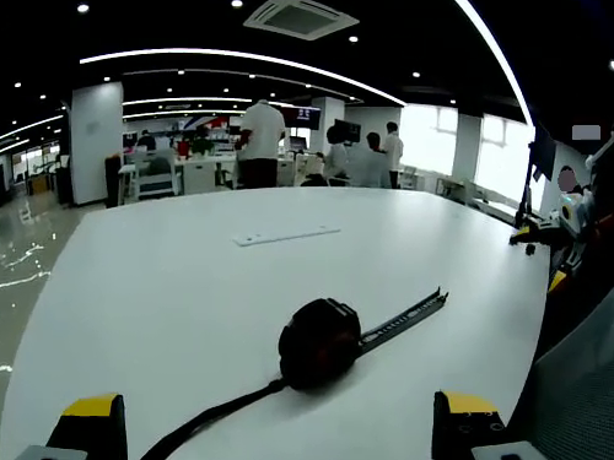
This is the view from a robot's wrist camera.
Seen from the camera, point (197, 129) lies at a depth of 589.1 centimeters.
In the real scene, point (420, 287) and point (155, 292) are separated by 47.2 centimeters, point to point.
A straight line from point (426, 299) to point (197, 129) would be 680.5 centimeters long.
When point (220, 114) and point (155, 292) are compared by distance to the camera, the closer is point (155, 292).
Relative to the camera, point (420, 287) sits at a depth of 46.0 centimeters.
